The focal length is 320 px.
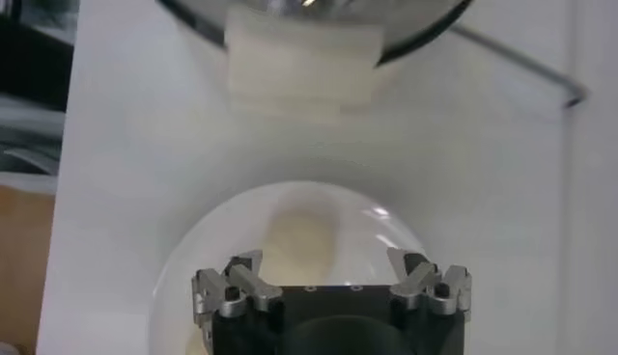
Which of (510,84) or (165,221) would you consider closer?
(165,221)

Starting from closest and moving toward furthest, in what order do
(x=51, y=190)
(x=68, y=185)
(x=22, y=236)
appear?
(x=68, y=185)
(x=51, y=190)
(x=22, y=236)

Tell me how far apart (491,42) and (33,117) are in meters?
1.033

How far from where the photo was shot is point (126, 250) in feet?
1.094

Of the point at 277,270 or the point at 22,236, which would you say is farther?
the point at 22,236

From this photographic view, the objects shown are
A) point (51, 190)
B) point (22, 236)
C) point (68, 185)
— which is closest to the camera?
point (68, 185)

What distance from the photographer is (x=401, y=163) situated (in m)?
0.366

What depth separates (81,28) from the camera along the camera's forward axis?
34.2 centimetres

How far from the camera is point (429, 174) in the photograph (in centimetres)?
36.9

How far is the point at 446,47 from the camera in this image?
379mm

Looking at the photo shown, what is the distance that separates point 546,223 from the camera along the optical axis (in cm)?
37.9

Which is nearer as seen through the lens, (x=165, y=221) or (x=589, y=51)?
(x=165, y=221)

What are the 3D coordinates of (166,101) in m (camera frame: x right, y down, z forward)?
(-0.158, -0.086, 0.346)

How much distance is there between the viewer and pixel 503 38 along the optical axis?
386mm

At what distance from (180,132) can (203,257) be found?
0.136 metres

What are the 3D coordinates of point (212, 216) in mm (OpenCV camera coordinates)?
(-104, 37, 335)

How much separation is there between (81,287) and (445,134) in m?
0.429

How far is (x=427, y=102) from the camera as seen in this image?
1.225 feet

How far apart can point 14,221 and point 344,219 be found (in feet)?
4.084

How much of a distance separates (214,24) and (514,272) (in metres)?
0.401

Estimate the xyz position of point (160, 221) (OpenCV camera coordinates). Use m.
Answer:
(-0.161, 0.043, 0.338)

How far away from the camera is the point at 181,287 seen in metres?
0.333

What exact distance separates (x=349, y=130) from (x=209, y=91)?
16.1cm
